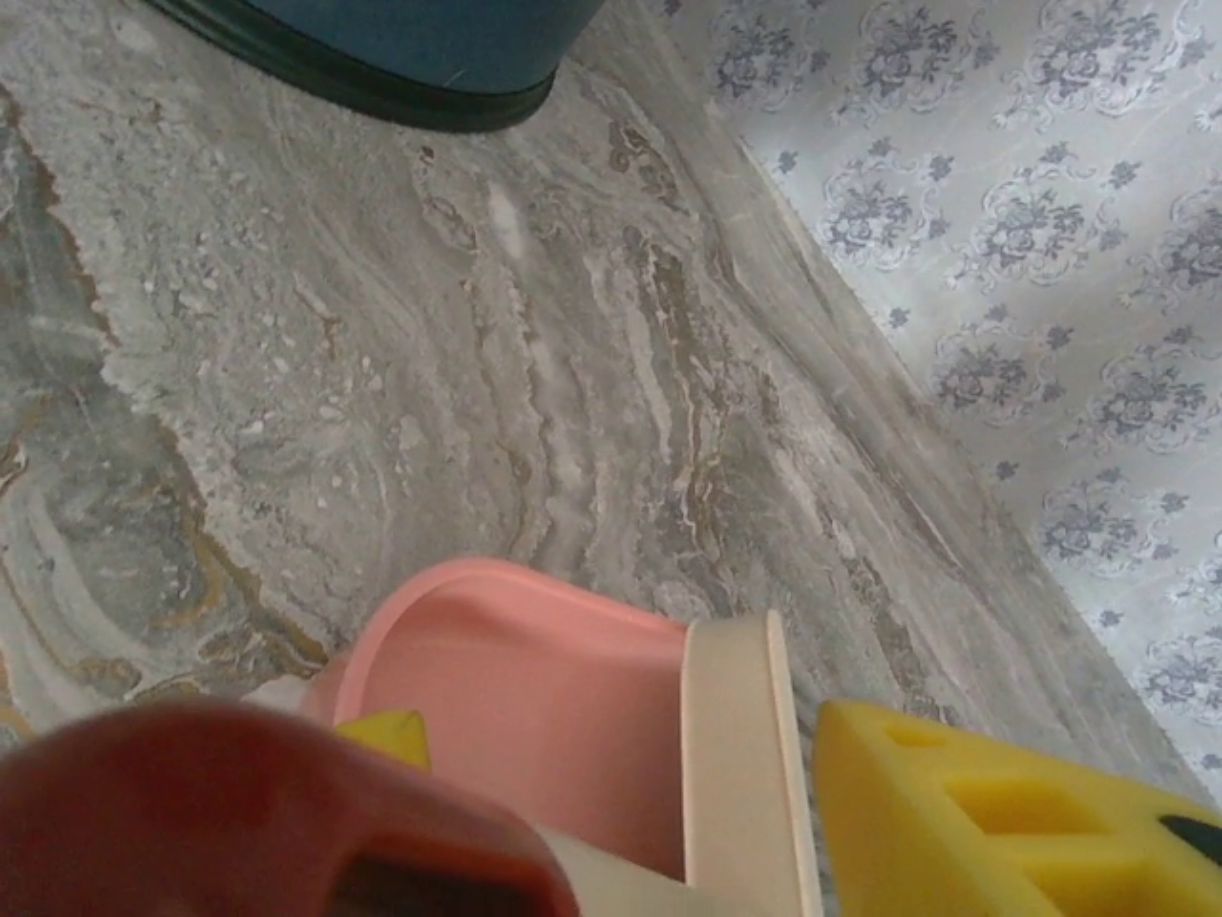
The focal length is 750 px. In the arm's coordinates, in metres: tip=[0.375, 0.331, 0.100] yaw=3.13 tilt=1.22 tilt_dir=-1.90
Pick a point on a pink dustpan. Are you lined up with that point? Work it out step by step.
Pink dustpan: pixel (541, 682)
Going straight down, the gripper lands at: (358, 845)
Offset right in the picture ≈ 0.036 m
Offset up in the picture ≈ 0.038 m
Picture right, in the arm's axes = (cos(yaw), sin(yaw)) = (cos(3.13), sin(3.13)) = (-1.000, 0.012)
Picture up, in the arm's axes = (-sin(yaw), cos(yaw)) = (-0.012, -1.000)
Move = offset right × picture right + offset up × picture up = 0.036 × (-1.000, 0.012) + 0.038 × (-0.012, -1.000) = (-0.036, -0.038) m
New position = tip + move = (0.375, 0.331) + (-0.036, -0.038) = (0.339, 0.293) m
Distance to move = √((-0.036)² + (-0.038)²) = 0.052 m
Lined up (within 0.02 m)? 0.052 ≥ 0.02, so no
